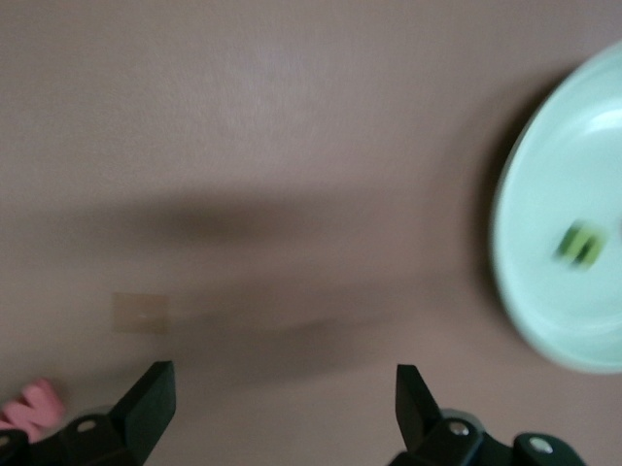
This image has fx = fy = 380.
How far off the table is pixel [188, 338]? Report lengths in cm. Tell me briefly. Measured up from the table, pixel [188, 338] is at 0.0cm.
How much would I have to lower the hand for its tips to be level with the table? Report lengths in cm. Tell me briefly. The tool tip's height over the table is 6.0cm.
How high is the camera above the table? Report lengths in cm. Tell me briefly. The camera is 21.0cm above the table.
